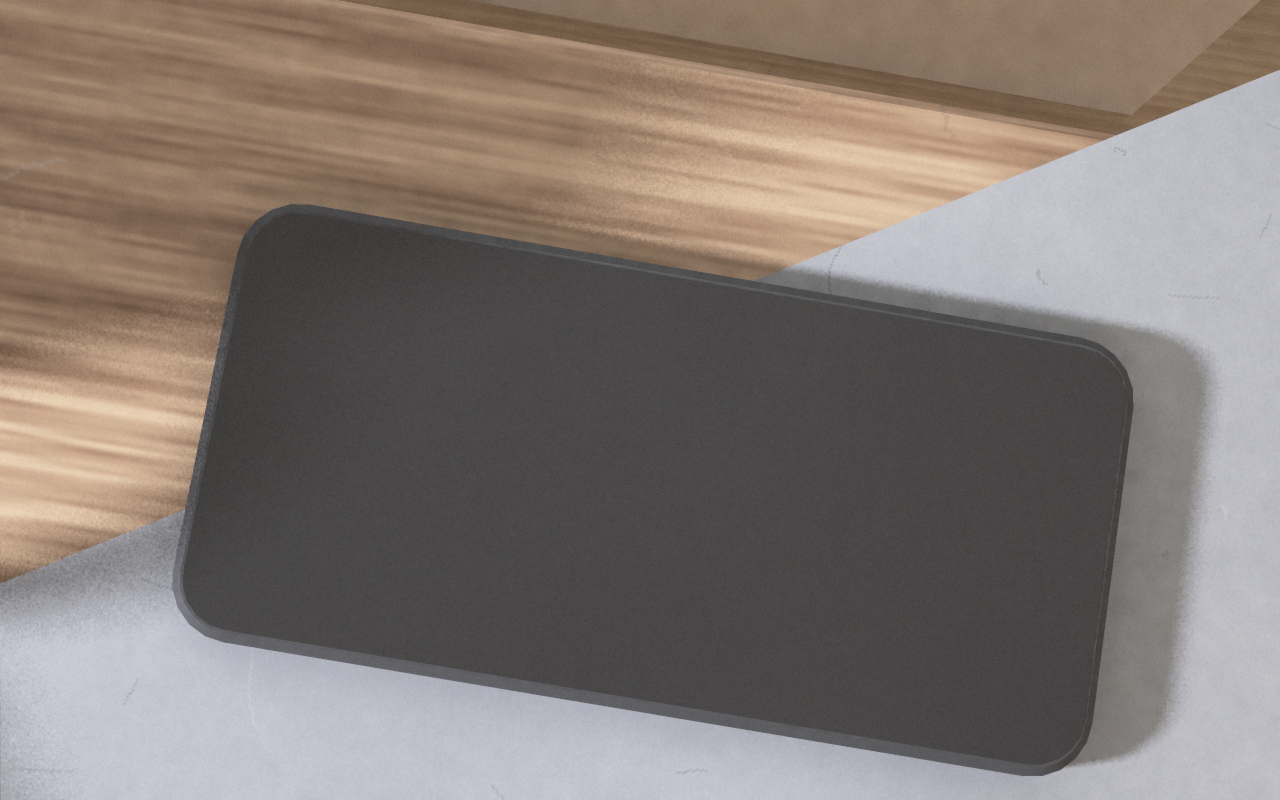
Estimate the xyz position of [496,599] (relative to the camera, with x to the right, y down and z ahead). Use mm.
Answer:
(-23, 32, 268)

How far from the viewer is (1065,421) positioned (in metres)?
0.276

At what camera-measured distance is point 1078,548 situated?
27.3 centimetres

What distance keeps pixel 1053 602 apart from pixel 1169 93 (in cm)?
74.5

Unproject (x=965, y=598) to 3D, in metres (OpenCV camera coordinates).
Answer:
(0.052, 0.032, 0.271)

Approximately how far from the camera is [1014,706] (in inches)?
10.61

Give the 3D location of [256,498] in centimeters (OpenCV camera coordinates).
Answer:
(-6.1, 1.6, 26.9)

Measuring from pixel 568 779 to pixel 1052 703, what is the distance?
7.8 cm

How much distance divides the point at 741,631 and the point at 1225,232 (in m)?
0.108

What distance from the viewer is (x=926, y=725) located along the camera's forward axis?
0.269 meters

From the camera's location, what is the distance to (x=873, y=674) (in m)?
0.269

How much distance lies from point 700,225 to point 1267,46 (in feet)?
2.531

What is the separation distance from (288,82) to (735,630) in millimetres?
118

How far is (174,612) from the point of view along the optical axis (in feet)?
0.899

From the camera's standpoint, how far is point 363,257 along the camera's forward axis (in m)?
0.274

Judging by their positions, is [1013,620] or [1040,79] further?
[1040,79]

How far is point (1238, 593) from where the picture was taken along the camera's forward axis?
282mm

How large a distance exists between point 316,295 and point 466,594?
54 mm

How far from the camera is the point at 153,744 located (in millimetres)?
271

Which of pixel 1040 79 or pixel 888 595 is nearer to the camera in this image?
pixel 888 595
